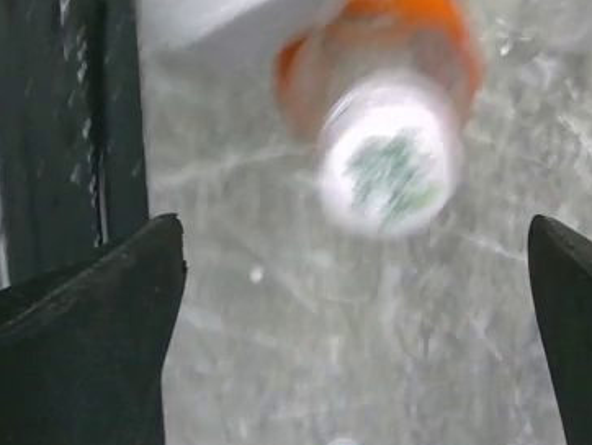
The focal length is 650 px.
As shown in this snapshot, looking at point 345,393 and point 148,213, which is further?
point 345,393

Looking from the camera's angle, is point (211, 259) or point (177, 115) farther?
point (211, 259)

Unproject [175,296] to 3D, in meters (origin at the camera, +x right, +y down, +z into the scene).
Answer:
(-0.026, 0.016, 0.151)

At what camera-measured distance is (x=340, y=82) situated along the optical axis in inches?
6.51

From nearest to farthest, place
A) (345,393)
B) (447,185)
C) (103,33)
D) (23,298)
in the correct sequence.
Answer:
(23,298), (447,185), (103,33), (345,393)

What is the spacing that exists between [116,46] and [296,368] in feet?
0.885

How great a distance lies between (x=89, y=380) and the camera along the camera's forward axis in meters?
0.109

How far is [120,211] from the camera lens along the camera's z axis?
47.4 cm

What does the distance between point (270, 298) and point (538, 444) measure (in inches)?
10.41

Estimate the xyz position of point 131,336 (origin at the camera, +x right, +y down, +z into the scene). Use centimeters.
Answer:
(-2.9, 2.0, 12.4)

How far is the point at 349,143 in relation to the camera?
5.44 inches

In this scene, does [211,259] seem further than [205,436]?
No

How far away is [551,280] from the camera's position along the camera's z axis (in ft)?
0.407

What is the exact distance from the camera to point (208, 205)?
469mm

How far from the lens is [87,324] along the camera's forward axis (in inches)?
4.21

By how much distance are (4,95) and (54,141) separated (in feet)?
0.139

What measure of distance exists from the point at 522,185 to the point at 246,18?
1.251ft

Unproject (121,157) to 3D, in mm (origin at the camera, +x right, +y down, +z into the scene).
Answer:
(-120, -46, 463)

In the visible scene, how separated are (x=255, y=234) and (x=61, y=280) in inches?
14.45

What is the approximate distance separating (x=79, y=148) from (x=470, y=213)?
0.282 m

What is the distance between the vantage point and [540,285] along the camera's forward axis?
134mm

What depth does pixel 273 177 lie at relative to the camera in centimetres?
46.5

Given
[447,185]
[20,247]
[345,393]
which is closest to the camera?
[447,185]
